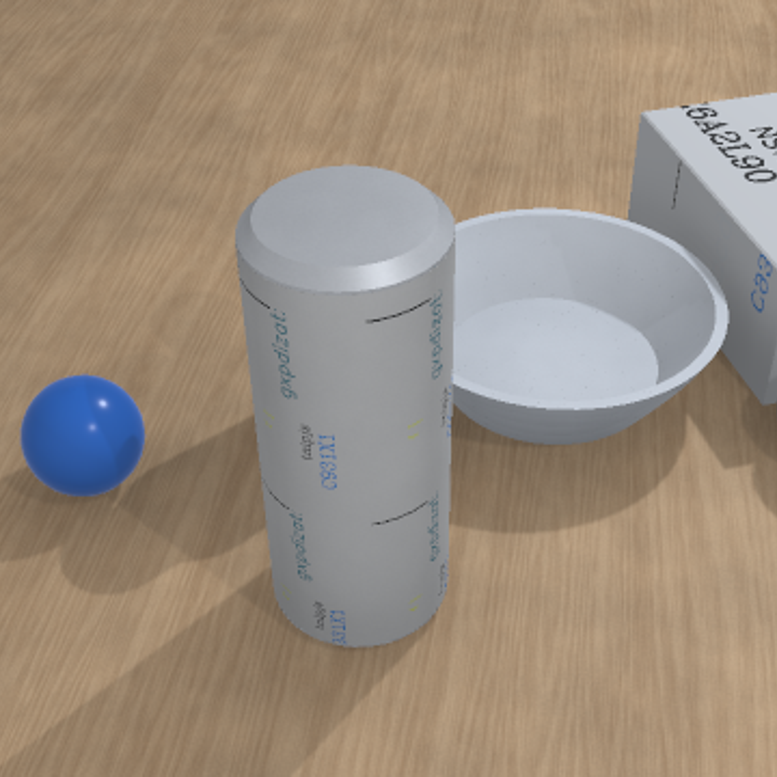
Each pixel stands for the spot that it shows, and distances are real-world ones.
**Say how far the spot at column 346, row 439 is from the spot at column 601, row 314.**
197 mm

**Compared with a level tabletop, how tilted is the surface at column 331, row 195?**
0°

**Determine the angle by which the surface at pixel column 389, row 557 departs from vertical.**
0°

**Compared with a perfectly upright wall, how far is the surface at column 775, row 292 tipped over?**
0°

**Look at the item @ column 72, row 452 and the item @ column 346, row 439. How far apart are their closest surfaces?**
57 mm

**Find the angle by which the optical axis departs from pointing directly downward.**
50°

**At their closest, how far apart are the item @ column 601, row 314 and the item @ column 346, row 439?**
37 mm

